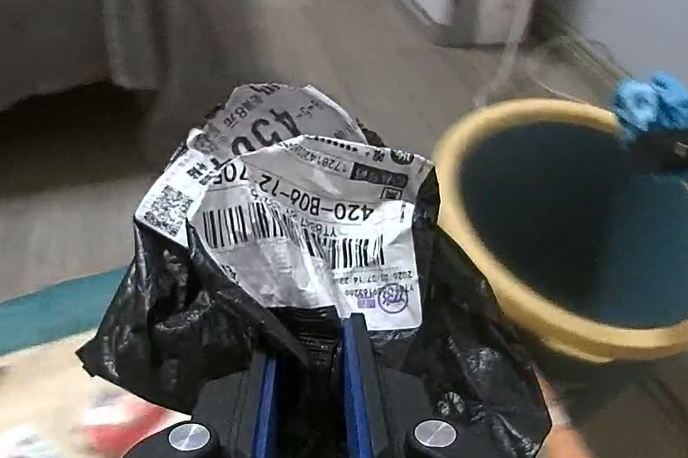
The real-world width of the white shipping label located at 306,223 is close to 5.6 centimetres.
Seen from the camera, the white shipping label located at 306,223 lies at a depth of 13.5 centimetres.
